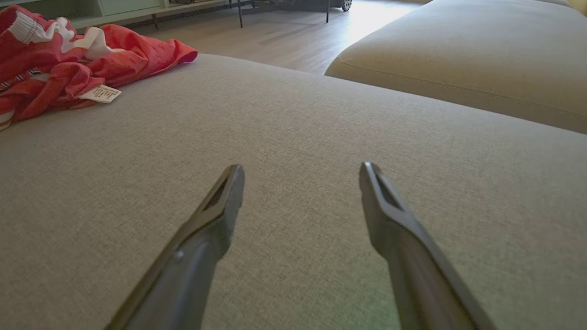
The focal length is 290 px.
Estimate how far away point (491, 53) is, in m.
0.53
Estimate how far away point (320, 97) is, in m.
0.30
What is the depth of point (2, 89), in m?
0.26
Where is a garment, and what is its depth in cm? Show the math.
Pixel: (14, 70)
Endpoints: (42, 17), (67, 108)
Apparent span = √((67 − 42)² + (108 − 17)²) = 94 px
Real span ≈ 9.0 cm
Depth = focal length × real span / apparent span = 290 × 9.0 / 94 = 27.8 cm
